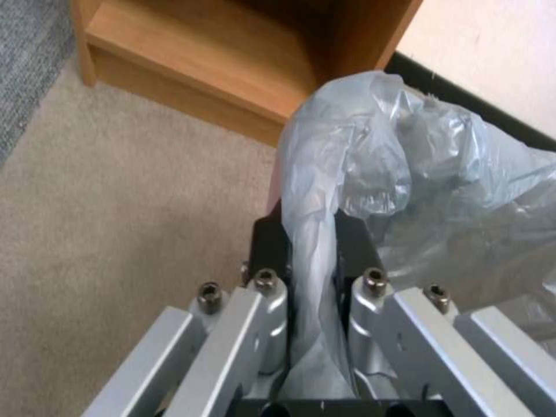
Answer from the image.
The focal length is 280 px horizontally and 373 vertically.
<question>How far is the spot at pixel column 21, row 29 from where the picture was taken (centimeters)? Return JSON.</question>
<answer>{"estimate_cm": 41.2}</answer>
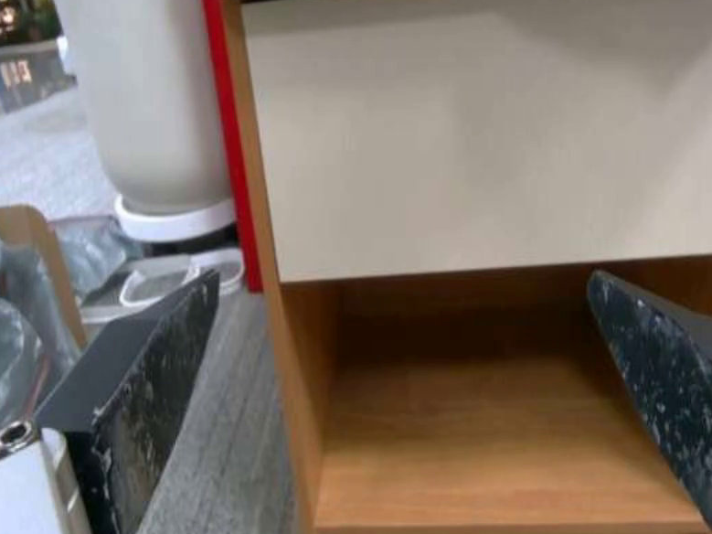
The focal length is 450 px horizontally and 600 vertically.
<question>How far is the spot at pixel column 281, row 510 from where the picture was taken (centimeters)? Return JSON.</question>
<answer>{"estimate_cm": 53.4}</answer>
